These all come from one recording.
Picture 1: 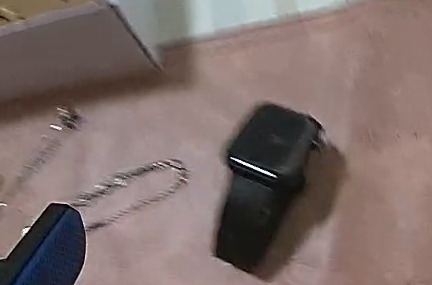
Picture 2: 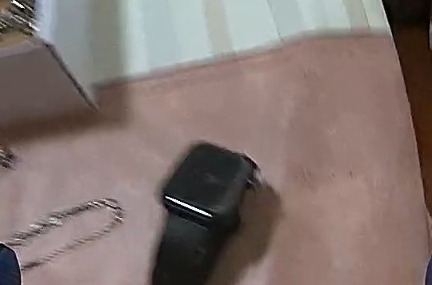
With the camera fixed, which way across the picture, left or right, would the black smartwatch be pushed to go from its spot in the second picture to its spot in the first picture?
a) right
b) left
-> a)
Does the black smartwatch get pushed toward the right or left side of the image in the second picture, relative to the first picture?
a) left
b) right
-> a)
